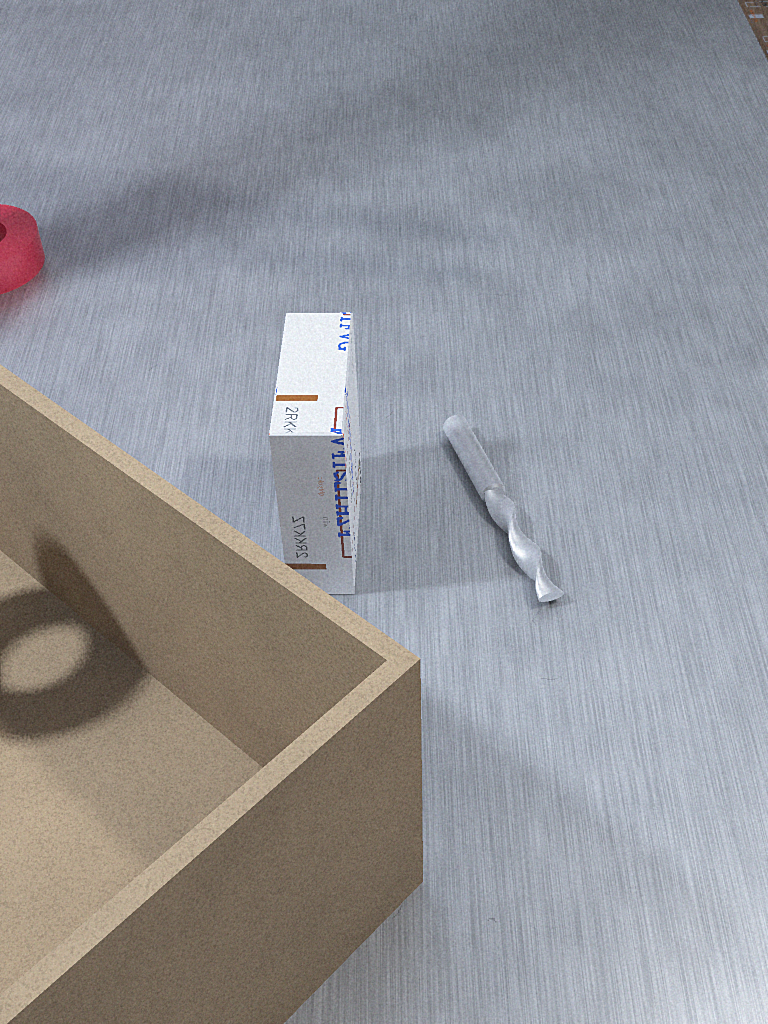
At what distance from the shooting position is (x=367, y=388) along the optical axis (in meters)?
0.613

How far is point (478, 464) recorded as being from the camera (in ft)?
1.822

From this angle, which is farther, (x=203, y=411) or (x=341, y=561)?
(x=203, y=411)

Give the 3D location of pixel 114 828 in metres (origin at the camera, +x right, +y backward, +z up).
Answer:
(-0.094, -0.439, -0.111)

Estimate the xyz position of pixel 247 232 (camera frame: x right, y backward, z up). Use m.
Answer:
(-0.078, -0.716, 0.160)

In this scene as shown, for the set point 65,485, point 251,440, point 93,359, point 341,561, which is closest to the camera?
point 65,485

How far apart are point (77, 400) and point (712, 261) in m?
0.346

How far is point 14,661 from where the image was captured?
0.494m

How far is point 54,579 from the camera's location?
50.7 cm

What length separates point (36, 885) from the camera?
1.393 ft

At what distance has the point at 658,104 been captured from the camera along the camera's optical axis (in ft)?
2.660

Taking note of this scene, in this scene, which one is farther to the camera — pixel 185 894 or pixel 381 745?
pixel 381 745

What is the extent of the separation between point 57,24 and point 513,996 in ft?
2.586

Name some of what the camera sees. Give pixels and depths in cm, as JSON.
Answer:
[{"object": "box", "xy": [318, 449], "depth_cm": 46.1}]

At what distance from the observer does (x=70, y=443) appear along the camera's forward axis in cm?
41.5

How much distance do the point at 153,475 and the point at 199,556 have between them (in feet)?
0.098

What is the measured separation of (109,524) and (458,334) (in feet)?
0.876

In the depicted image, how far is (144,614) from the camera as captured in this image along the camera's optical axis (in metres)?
0.455
